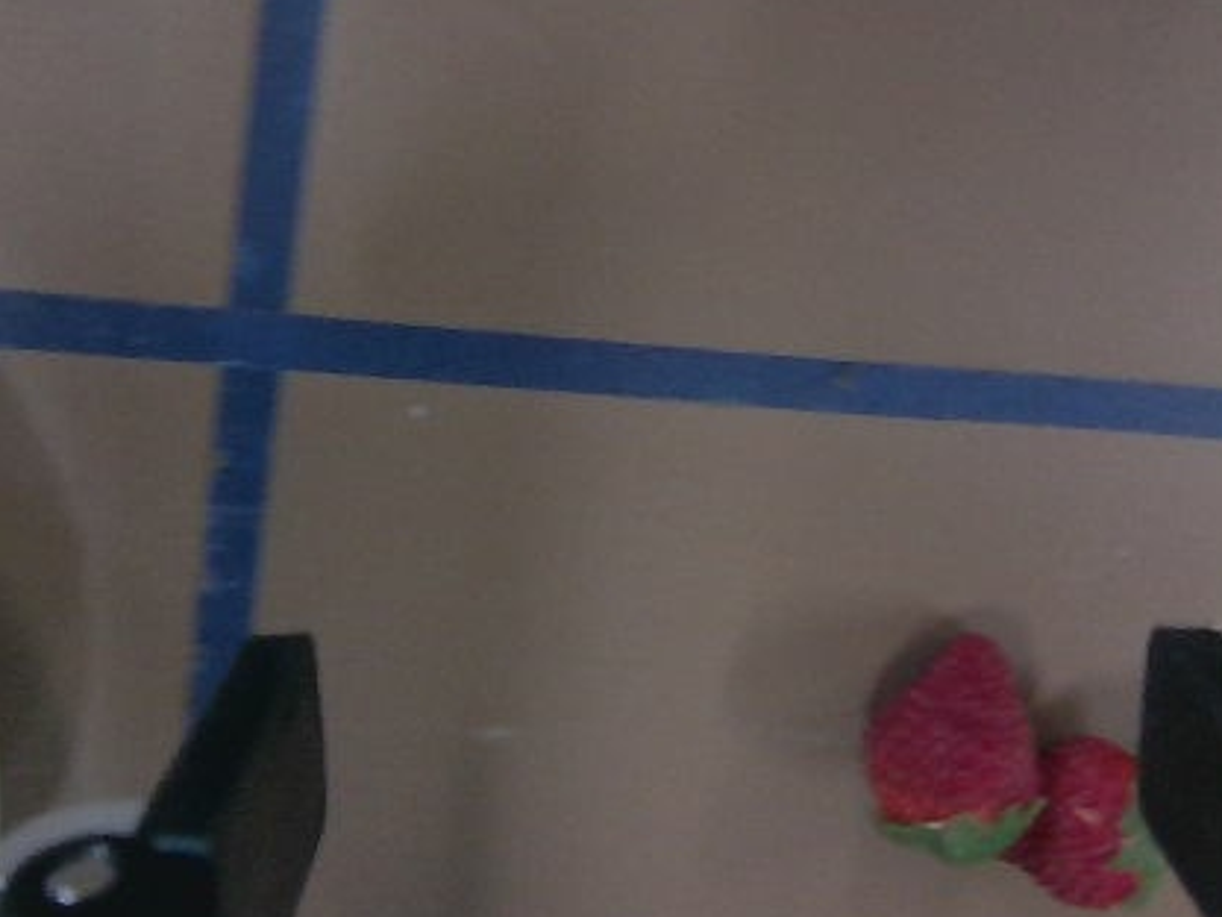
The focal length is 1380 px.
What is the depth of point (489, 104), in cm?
21.4
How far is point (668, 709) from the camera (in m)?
0.26
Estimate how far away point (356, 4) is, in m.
0.21
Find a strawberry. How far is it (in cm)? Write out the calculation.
Location: (953, 774)
Opposite edges: (931, 666), (974, 858)
Span in the image = √((974 - 931)² + (858 - 666)²) = 197 px
Real span ≈ 3.4 cm
Depth = focal length × real span / span in the image = 1380 × 3.4 / 197 = 23.8 cm
